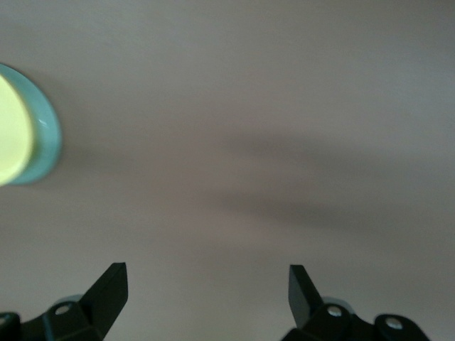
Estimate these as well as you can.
**Left or right of the gripper: the yellow plate near (16, 128)?**
left

**In the approach direction, what's the distance between the fingertips and the yellow plate near (16, 128), in mm? Leave out the unit.**
199

